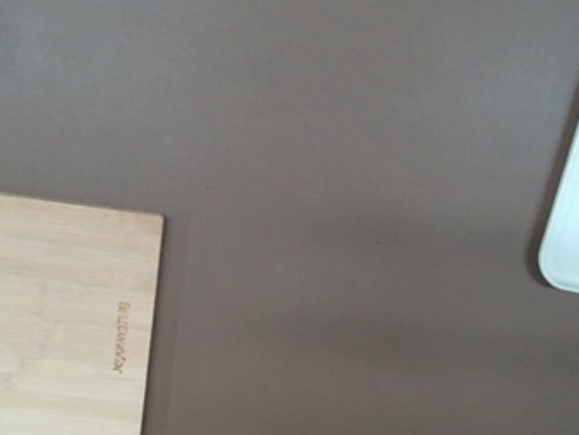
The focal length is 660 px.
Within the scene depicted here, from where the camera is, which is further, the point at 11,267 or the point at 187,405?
the point at 187,405

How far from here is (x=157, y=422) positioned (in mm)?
631

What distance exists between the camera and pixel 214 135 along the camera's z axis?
1.966ft

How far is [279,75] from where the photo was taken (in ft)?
1.96

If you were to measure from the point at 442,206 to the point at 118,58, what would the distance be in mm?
323

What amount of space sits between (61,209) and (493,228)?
402 mm

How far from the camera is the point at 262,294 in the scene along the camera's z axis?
62.4 cm

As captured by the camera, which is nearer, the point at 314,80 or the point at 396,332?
the point at 314,80

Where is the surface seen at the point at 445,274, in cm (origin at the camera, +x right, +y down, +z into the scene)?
(15.1, 5.6, 64.0)

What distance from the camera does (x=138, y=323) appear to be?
1.980 ft

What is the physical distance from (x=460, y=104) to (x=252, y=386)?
1.088 feet

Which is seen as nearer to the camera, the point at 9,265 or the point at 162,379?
the point at 9,265

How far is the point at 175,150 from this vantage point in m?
0.60

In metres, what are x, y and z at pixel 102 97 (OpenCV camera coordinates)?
(-0.164, -0.104, 0.585)

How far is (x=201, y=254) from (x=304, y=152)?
0.439ft

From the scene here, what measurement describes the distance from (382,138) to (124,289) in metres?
0.27

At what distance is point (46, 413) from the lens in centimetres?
60.9

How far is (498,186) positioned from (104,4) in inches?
15.38

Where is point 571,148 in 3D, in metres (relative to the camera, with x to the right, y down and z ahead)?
(0.265, -0.064, 0.633)

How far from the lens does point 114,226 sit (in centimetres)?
58.8

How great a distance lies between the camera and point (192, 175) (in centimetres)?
60.2
